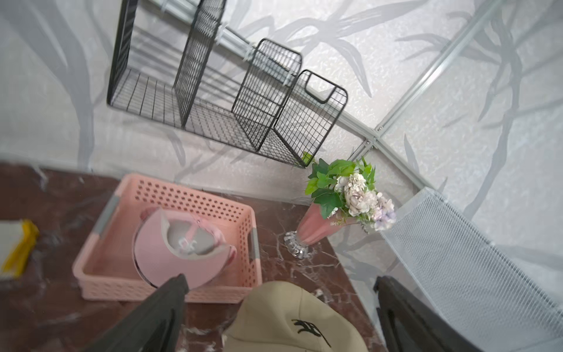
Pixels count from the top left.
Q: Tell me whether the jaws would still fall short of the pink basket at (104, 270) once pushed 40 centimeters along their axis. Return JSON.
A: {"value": false}
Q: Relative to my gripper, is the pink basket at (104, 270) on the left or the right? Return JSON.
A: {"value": "left"}
